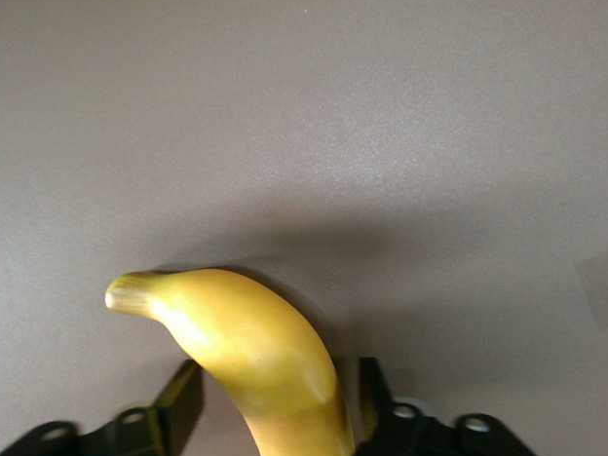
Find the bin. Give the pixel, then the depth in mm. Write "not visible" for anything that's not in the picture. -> not visible
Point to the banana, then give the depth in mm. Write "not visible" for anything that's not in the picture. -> x=249, y=350, 128 millimetres
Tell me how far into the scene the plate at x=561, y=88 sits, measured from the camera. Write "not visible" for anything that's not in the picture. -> not visible
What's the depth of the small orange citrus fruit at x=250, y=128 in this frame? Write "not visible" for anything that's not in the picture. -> not visible
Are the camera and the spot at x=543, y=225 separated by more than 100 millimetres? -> yes
